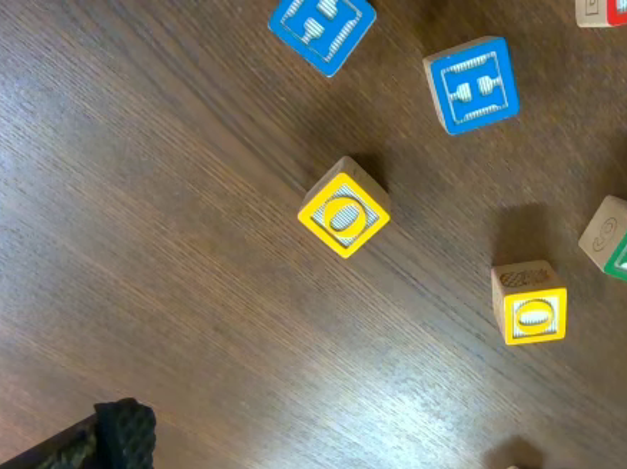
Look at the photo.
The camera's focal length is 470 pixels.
For a two-finger grasp, how wide is the yellow-faced wooden block at (x=527, y=286)? Reply in plain English. The estimated width of the yellow-faced wooden block at (x=527, y=286) is 34 millimetres.
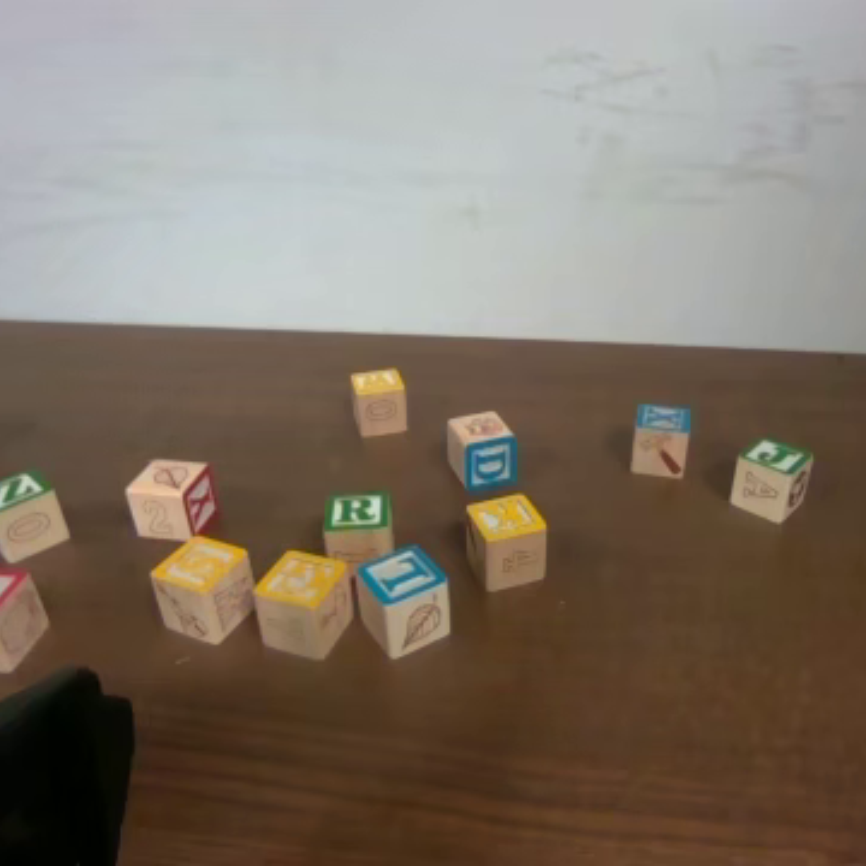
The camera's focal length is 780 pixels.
For a two-finger grasp, how wide is the wooden letter block at (x=301, y=588)? Reply in plain English. The estimated width of the wooden letter block at (x=301, y=588) is 42 millimetres.
